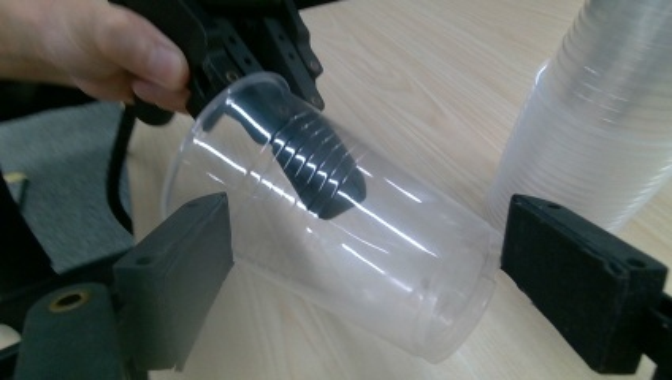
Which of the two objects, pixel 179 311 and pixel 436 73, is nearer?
pixel 179 311

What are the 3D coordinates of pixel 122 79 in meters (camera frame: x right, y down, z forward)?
(-0.109, -0.056, 0.175)

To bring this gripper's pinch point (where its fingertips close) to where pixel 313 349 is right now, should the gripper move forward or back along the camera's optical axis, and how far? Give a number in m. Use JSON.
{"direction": "forward", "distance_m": 0.064}

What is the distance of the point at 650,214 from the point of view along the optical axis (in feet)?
0.721

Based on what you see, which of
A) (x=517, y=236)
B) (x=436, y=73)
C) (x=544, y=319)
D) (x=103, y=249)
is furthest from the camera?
(x=103, y=249)

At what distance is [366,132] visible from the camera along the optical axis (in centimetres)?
28.9

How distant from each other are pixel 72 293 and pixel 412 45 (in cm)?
39.8

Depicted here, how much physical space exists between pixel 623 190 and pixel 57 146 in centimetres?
162.6

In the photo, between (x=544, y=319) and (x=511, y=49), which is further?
(x=511, y=49)

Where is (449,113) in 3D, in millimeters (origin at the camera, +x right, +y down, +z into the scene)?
(99, -67, 300)

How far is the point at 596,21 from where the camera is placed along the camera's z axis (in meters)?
0.132

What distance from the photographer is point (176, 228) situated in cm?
7.5

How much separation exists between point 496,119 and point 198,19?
25.1 cm

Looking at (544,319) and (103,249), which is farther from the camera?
(103,249)

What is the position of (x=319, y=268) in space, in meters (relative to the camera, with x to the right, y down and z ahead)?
(-0.005, 0.026, 0.112)

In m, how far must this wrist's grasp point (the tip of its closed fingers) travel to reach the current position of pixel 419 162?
0.162

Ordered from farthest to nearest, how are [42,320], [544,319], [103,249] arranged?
1. [103,249]
2. [544,319]
3. [42,320]

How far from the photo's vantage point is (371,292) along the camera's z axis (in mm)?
112

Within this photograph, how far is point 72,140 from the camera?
1295 millimetres

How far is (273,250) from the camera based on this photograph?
0.372 feet

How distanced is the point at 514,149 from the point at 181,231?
176 mm

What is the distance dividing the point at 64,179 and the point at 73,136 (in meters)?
0.244

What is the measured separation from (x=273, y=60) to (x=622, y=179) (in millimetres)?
167

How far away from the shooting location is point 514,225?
0.091 metres

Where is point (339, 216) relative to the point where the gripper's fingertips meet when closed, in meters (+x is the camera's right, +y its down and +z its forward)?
(-0.007, 0.002, -0.002)

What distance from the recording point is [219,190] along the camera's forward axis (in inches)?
4.30

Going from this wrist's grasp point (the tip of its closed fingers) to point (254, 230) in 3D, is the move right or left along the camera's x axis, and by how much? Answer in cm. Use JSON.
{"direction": "left", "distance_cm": 3.5}
